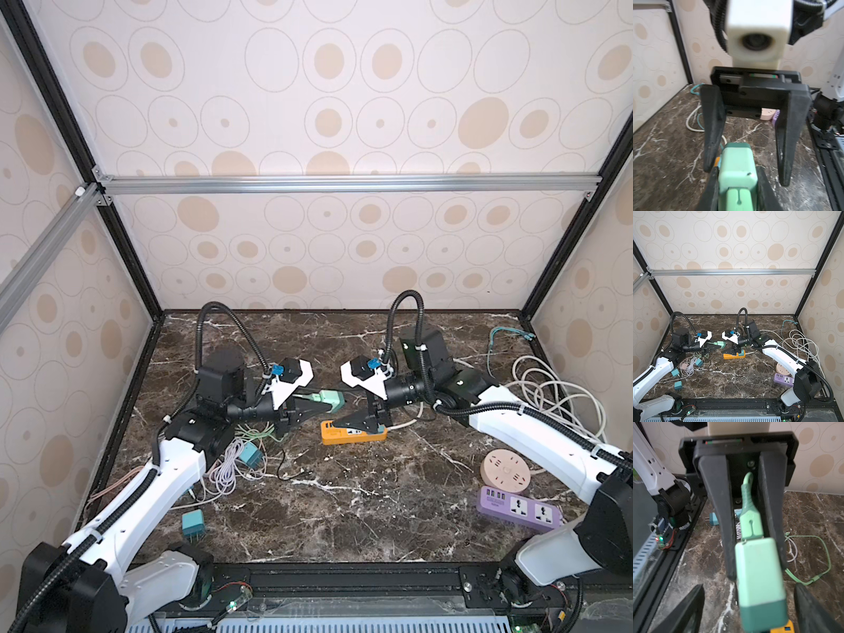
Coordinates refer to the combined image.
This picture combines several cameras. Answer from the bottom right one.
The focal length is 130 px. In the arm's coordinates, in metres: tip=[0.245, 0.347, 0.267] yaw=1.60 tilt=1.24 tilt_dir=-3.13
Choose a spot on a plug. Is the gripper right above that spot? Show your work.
Plug: at (760, 578)
Where the gripper would land: (747, 590)
Error right in the image ~ 0.006 m
Error up in the image ~ -0.002 m
Image right, in the arm's axes = (cos(yaw), sin(yaw)) = (cos(1.60), sin(1.60)) = (-0.029, 1.000)
Image up, in the arm's axes = (-sin(yaw), cos(yaw)) = (-1.000, -0.029)
Move = error right * image right + error up * image up = 0.006 * (-0.029, 1.000) + (-0.002) * (-1.000, -0.029) = (0.002, 0.006) m
New position = tip + move = (0.245, 0.347) + (0.002, 0.006) = (0.247, 0.353) m
Distance to move = sqrt(0.002**2 + 0.006**2) = 0.006 m
Lined up (within 0.02 m)? 0.006 < 0.02, so yes
